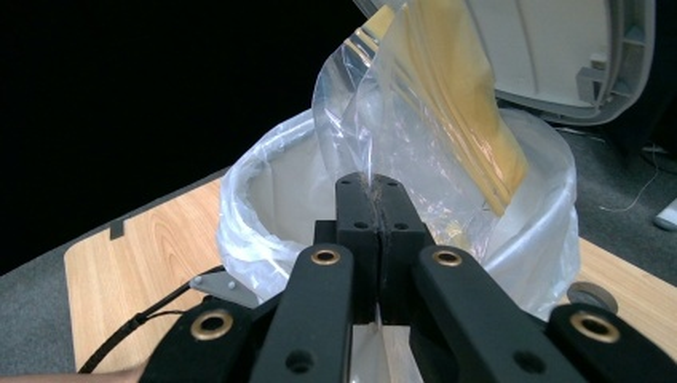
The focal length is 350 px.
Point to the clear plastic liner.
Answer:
(384, 118)

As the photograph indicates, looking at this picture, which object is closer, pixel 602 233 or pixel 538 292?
pixel 538 292

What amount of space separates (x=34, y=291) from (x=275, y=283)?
157.9 centimetres

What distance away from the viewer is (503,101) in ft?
0.836

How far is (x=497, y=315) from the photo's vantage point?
2.24 inches

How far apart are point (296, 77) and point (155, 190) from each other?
1.891 feet

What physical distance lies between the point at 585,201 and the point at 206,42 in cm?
149.6

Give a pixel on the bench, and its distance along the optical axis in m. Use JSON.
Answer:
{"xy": [134, 264], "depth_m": 0.510}

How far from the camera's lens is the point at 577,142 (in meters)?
1.691

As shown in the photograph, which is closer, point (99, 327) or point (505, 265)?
point (505, 265)

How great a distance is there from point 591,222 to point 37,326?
6.579 ft

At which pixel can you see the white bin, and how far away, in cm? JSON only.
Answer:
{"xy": [264, 192], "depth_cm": 26.4}

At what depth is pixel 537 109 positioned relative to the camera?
0.792ft

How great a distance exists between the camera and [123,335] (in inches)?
12.89

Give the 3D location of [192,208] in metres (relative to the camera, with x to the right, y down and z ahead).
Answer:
(-0.250, 0.027, 0.597)

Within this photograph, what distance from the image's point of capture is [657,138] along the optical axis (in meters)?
1.544

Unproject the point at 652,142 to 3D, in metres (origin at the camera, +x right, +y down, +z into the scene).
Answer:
(1.435, -0.226, 1.565)

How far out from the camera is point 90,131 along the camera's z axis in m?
0.910

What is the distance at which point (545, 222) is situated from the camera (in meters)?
0.177

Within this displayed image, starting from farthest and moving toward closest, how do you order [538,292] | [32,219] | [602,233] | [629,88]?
1. [602,233]
2. [32,219]
3. [538,292]
4. [629,88]
